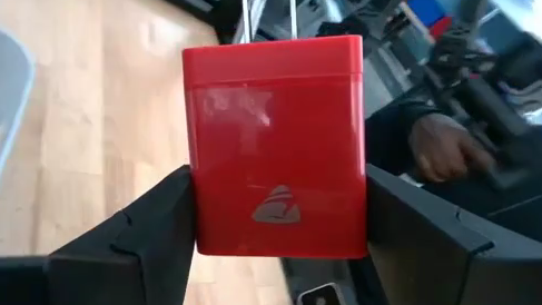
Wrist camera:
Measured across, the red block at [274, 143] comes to 4 cm.
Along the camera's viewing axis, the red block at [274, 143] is 9 cm out.
